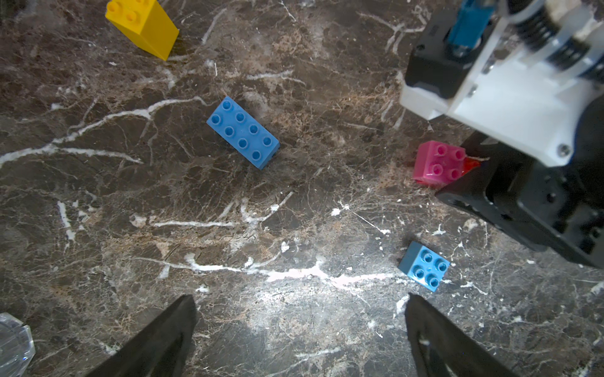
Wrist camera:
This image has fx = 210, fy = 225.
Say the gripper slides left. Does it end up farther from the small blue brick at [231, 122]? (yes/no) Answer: no
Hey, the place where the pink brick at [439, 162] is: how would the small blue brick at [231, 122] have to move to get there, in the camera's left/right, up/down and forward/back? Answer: right 187 millimetres, then down 37 millimetres, then back 11 millimetres
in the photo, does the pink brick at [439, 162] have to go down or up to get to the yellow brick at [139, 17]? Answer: up
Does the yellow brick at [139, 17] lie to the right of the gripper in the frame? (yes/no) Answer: no
